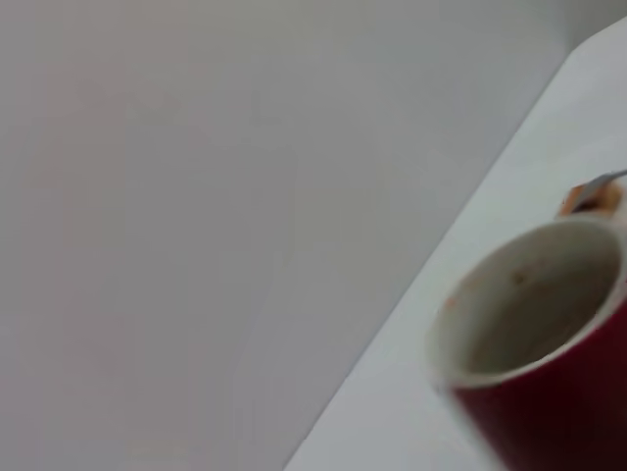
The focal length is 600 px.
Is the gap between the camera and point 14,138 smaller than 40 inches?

yes

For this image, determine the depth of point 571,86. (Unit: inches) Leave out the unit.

24.7

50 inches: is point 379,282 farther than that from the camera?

no

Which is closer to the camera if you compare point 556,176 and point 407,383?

point 407,383

